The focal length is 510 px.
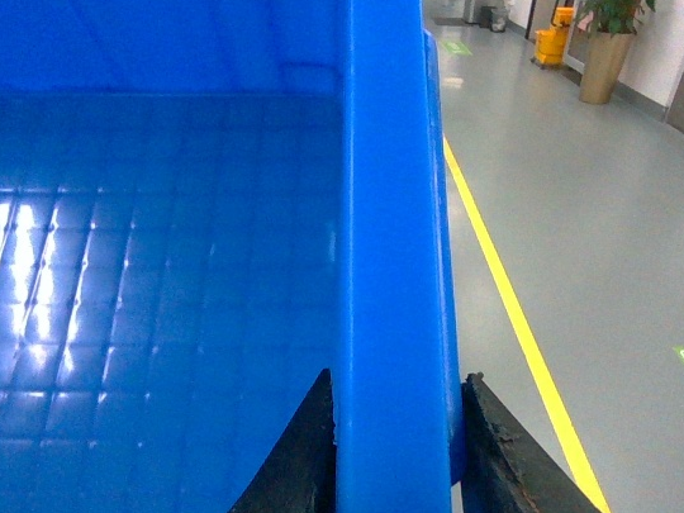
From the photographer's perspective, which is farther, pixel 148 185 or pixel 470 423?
pixel 148 185

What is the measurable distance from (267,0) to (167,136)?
91 millimetres

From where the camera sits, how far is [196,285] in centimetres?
24.4

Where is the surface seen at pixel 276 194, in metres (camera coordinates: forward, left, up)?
(0.269, 0.034, 0.033)

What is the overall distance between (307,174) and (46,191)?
14.2cm

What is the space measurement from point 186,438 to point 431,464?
0.165 metres

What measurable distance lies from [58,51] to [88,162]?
2.41 inches

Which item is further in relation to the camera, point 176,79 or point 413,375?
point 176,79

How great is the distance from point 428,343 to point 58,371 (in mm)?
215

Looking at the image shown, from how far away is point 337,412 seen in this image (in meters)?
0.074

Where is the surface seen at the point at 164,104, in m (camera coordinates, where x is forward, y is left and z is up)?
(0.288, 0.100, 0.086)

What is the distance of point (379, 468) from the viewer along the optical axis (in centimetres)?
7.0

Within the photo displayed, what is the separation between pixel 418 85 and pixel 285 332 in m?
0.168

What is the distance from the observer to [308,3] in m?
0.235

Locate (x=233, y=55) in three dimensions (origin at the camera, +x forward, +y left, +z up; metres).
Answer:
(0.271, 0.057, 0.107)

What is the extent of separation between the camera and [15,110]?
0.301m

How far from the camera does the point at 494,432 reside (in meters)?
0.074

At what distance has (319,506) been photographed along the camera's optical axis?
6.7cm

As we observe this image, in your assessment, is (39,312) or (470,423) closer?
(470,423)

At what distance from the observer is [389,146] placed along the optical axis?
0.091 m

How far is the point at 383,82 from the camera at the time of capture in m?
0.097
